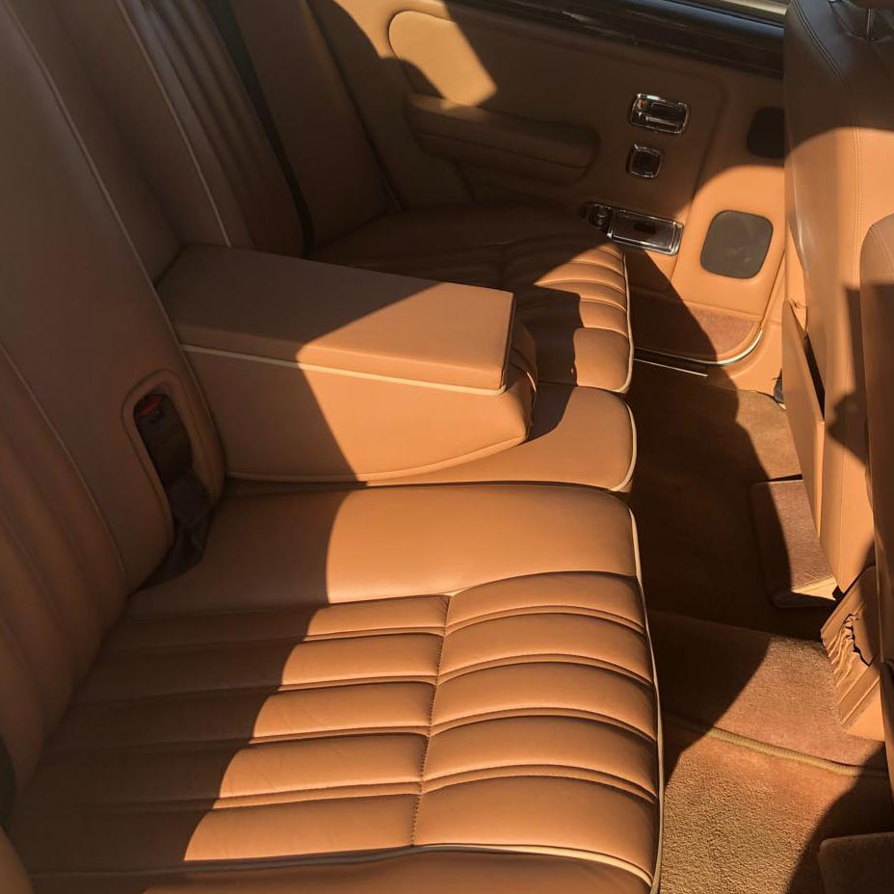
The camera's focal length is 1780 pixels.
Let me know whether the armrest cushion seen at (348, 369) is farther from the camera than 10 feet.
no
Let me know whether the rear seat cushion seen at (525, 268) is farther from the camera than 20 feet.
no
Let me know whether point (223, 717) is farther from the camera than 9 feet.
no
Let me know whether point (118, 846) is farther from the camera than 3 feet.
yes
